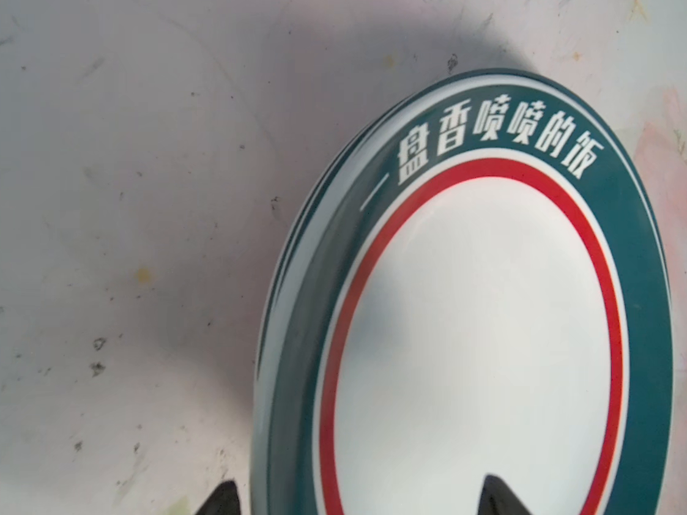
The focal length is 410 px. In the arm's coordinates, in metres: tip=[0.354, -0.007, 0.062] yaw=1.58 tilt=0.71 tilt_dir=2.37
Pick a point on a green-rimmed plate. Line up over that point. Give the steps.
Green-rimmed plate: pixel (465, 342)
Where the gripper would land: (317, 464)
Gap right in the picture ≈ 0.070 m
Gap up in the picture ≈ 0.021 m
Picture right, in the arm's axes = (cos(yaw), sin(yaw)) = (cos(1.58), sin(1.58)) = (-0.009, 1.000)
Picture up, in the arm's axes = (-sin(yaw), cos(yaw)) = (-1.000, -0.009)
Move = gap right * picture right + gap up * picture up = 0.070 * (-0.009, 1.000) + 0.021 * (-1.000, -0.009) = (-0.022, 0.070) m
Target = tip + move = (0.354, -0.007) + (-0.022, 0.070) = (0.332, 0.063) m
Length of the move = sqrt((-0.022)^2 + 0.070^2) = 0.073 m
Lined up to begin with (within 0.02 m)? 0.073 >= 0.02, so no
